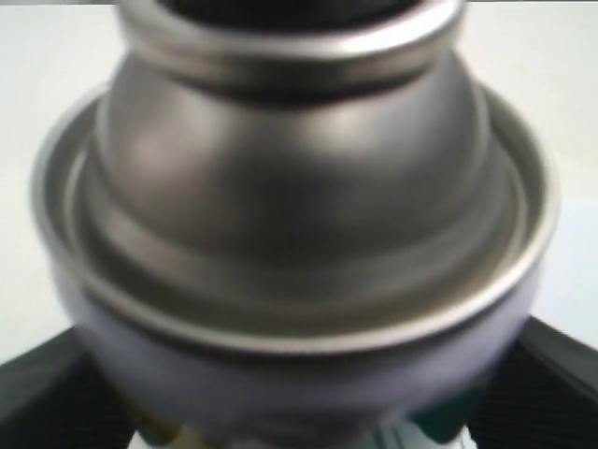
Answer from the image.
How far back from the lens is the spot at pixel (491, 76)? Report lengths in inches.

I'd estimate 12.7 inches.

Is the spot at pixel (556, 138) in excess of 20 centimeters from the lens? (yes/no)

yes

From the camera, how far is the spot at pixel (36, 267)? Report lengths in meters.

Depth: 0.203 meters.

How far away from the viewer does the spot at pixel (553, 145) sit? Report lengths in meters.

Roughly 0.263 meters from the viewpoint.

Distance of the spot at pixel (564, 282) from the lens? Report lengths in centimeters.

It's about 19.2 centimeters away.

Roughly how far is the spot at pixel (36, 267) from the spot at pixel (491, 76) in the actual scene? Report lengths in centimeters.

~29.9 centimeters

